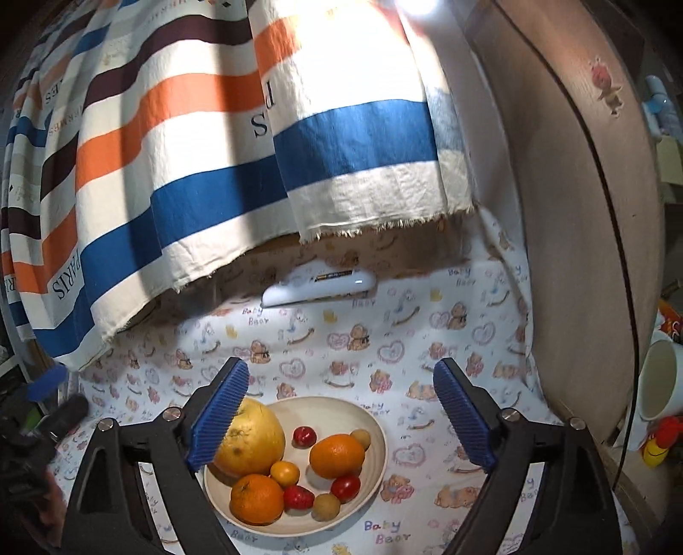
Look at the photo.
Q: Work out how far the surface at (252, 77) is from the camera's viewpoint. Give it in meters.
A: 0.262 m.
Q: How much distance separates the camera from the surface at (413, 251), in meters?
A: 0.335 m.
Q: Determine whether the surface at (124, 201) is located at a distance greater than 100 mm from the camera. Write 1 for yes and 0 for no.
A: 1
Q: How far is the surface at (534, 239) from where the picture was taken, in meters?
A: 0.252 m.
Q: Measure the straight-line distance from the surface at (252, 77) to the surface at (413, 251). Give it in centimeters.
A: 33.8 cm.
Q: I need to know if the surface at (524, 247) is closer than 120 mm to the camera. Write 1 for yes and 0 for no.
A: 0
